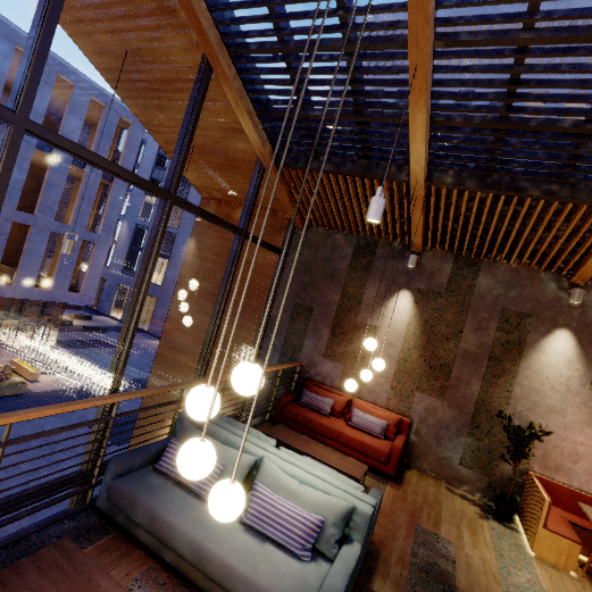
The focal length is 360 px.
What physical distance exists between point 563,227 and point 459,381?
312 centimetres

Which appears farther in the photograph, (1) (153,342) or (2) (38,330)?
(1) (153,342)

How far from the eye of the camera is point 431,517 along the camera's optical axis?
5.56 meters

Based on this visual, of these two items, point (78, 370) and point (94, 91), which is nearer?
point (94, 91)

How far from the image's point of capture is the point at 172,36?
198 inches

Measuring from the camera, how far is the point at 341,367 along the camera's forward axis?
7882 millimetres

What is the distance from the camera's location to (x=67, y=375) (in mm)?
20515

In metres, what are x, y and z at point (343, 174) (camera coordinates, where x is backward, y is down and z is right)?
(-6.17, -2.09, 0.80)

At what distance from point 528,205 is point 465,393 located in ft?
11.5

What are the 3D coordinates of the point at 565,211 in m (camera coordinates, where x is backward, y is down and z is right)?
(-5.17, -1.18, 3.73)

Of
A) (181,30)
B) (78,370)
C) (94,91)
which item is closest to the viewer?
(181,30)

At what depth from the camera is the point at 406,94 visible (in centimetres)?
448

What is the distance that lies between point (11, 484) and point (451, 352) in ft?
44.0

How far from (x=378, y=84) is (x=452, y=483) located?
22.2 ft

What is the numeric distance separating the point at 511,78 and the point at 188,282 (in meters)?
7.99

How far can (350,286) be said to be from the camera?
26.2ft

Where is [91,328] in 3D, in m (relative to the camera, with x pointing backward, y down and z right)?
(-30.77, 2.80, -17.71)

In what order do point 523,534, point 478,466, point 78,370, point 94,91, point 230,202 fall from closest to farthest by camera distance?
point 523,534, point 478,466, point 230,202, point 94,91, point 78,370

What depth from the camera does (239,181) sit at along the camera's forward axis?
26.8 feet

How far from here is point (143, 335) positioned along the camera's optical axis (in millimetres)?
35135

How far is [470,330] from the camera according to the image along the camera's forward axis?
7038mm

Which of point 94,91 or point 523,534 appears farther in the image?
point 94,91

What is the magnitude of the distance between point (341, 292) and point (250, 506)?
5.25 metres
